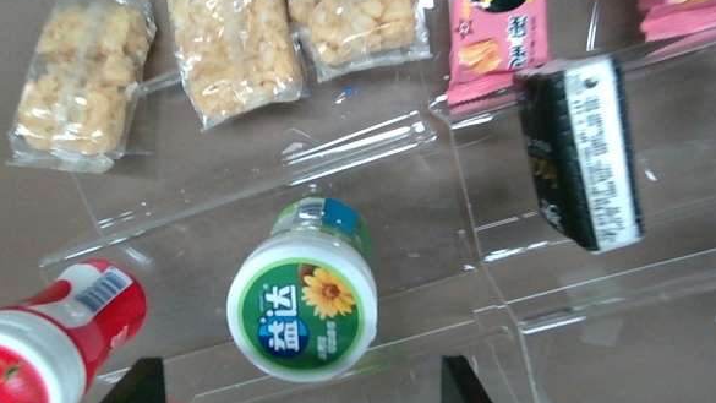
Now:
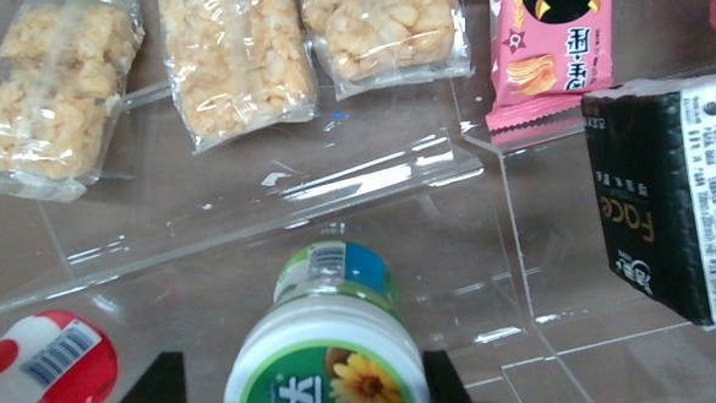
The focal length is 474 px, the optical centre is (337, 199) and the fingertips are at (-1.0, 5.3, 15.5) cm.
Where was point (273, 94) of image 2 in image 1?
[265, 79]
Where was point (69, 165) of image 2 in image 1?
[99, 143]
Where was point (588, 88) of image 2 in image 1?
[524, 67]
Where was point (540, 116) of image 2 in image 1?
[490, 92]
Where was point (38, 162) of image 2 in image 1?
[74, 141]
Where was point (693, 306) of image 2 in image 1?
[584, 237]
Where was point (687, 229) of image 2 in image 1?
[576, 177]
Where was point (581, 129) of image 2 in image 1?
[515, 101]
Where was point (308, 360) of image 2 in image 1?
[285, 273]
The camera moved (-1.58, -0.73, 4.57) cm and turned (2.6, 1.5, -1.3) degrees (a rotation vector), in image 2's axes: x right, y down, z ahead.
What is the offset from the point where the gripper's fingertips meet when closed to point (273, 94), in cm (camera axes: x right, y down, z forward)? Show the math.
Same point in image 1: (265, 79)
Lens distortion: small
With the camera's turn undone = (265, 79) rotated by (-2.6, -1.5, 1.3) degrees = (256, 99)
Shift in x = 256 - 273 = -17 px
Pixels from centre = 256 - 337 = -81 px
Depth = (focal length * move right - pixels from centre * move ahead) / shift = (474 * (-1.58) - (-81) * 4.57) / (-17) = (-748.92 - (-370.17)) / (-17) = -378.75 / (-17) = 22.3 cm
Right of the camera = (x - centre x) * depth / focal length = (273 - 337) * 22.3 / 474 = -3.0 cm
Down from the camera = (y - centre y) * depth / focal length = (94 - 199) * 22.3 / 474 = -4.9 cm
Offset = (right, down, depth) - fingertips = (-3.0, -4.9, 22.3) - (-1.0, 5.3, 15.5) = (-2.0, -10.2, 6.8) cm
Between the fingers? no
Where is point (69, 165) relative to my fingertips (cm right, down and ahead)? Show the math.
Same point in image 1: (99, 143)
Lens distortion: small
With the camera's turn undone = (99, 143) rotated by (-2.6, -1.5, 1.3) degrees = (86, 159)
Shift in x = 86 - 69 = 17 px
Pixels from centre = 86 - 337 = -251 px
Depth = (focal length * move right - pixels from centre * move ahead) / shift = (474 * (-1.58) - (-251) * 4.57) / 17 = (-748.92 - (-1147.07)) / 17 = 398.15 / 17 = 23.4 cm
Right of the camera ≈ -13.4 cm
Down from the camera ≈ -1.7 cm
Offset = (right, down, depth) - fingertips = (-13.4, -1.7, 23.4) - (-1.0, 5.3, 15.5) = (-12.4, -7.0, 7.9) cm
Between the fingers? no
